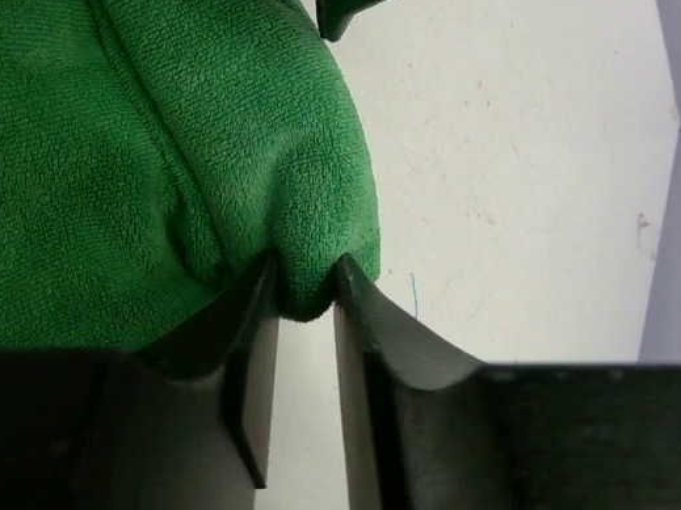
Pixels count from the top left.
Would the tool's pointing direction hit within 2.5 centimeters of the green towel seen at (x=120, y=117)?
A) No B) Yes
A)
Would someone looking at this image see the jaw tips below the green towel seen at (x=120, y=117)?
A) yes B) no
A)
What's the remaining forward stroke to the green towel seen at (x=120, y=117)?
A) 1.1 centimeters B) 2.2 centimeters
B)
